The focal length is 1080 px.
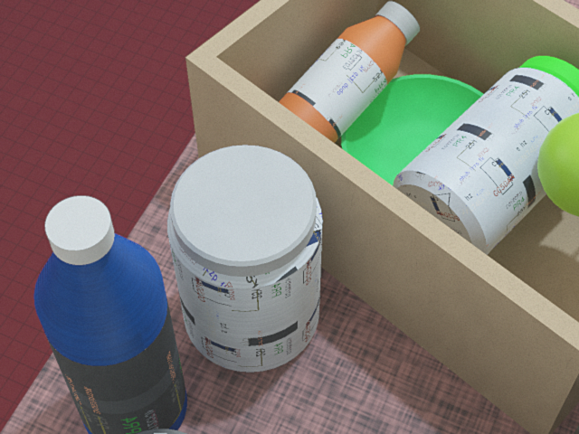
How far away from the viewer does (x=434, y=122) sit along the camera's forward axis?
78.4 cm

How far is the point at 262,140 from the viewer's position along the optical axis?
670 millimetres

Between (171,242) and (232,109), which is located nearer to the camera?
(171,242)

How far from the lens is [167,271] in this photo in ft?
2.387

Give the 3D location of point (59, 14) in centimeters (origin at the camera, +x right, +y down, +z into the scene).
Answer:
(-41.6, -36.5, 195.8)

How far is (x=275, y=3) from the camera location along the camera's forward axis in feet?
2.292

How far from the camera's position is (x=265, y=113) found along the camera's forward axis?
64.9cm

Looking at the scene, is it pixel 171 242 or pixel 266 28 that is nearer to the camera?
pixel 171 242

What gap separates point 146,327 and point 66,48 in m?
1.450

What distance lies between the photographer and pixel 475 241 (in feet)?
2.114

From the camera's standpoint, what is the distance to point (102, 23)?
1946 mm

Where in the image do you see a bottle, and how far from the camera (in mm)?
[109,324], 531 mm

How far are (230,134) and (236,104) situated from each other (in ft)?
0.125

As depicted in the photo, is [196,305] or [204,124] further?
[204,124]

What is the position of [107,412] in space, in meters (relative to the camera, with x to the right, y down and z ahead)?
(-0.102, 0.109, 0.604)

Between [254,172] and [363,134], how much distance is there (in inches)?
6.99

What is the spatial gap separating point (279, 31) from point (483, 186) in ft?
0.579

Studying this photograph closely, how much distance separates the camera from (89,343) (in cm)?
53.5
